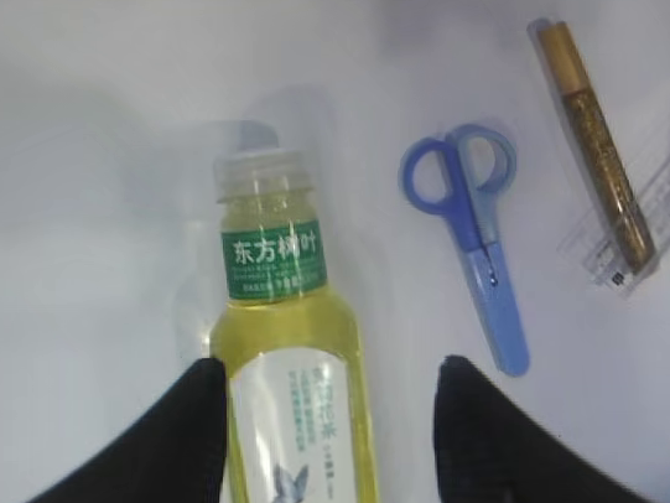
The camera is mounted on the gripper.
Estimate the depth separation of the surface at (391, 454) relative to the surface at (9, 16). ~1.9 in
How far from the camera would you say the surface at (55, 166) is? ~10.3 in
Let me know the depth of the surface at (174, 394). ~3.9 in
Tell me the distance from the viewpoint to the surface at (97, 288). ~10.7 in
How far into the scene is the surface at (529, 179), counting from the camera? ~11.5 in
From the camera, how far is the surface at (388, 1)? ~10.8 in
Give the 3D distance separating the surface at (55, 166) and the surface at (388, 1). ~6.5 in
